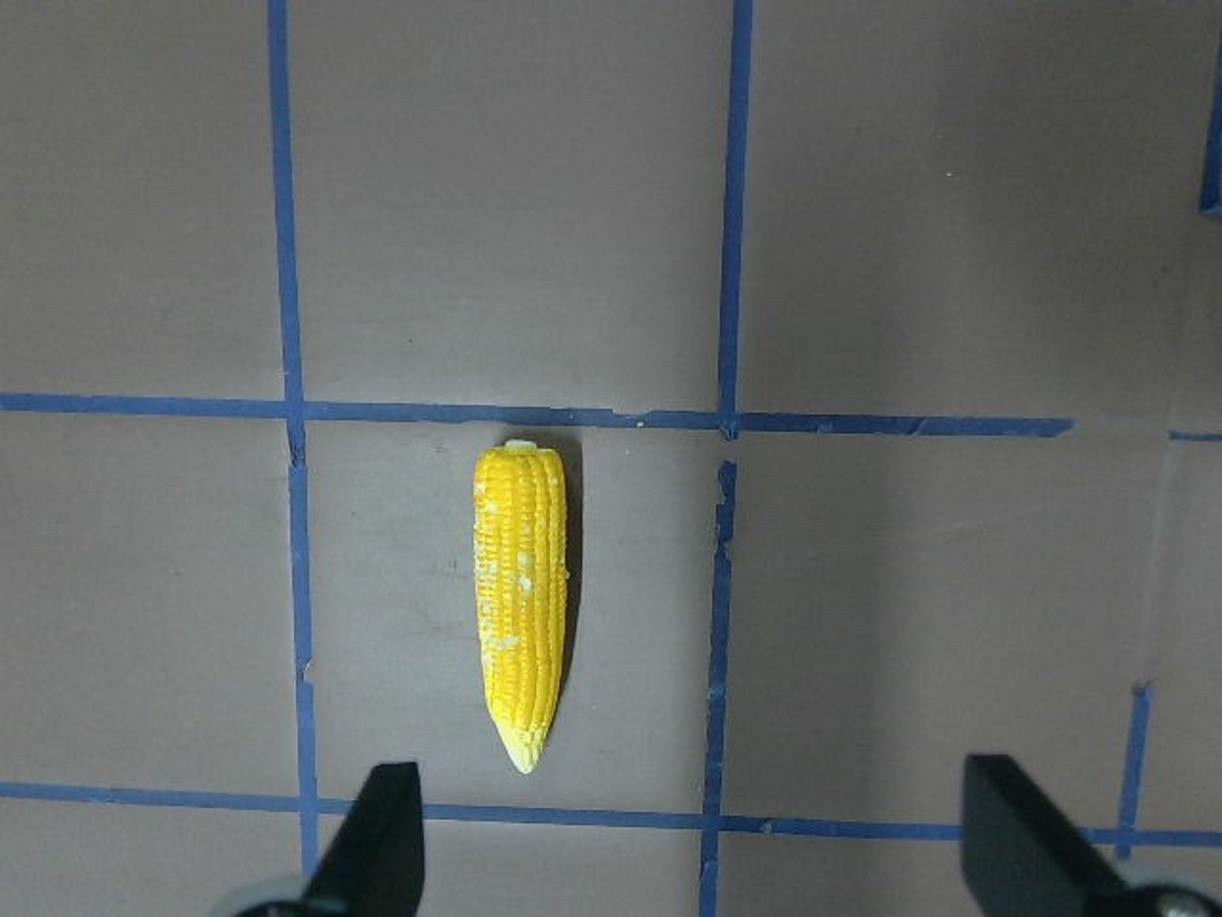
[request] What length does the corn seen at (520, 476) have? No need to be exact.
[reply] About 184 mm.
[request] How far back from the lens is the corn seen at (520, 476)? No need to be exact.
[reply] About 442 mm.
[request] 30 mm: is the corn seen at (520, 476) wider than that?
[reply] Yes.
